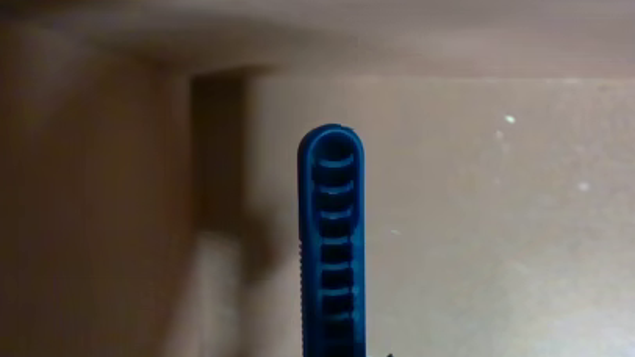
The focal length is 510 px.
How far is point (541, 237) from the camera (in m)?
0.124
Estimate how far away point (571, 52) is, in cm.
8.8
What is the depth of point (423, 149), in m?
0.124
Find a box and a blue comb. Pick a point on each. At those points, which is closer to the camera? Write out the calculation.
Box: pixel (588, 110), depth ≈ 11.9 cm
Blue comb: pixel (332, 162), depth ≈ 8.3 cm
Compare the depths: 8.3 < 11.9
Closer to the camera: blue comb
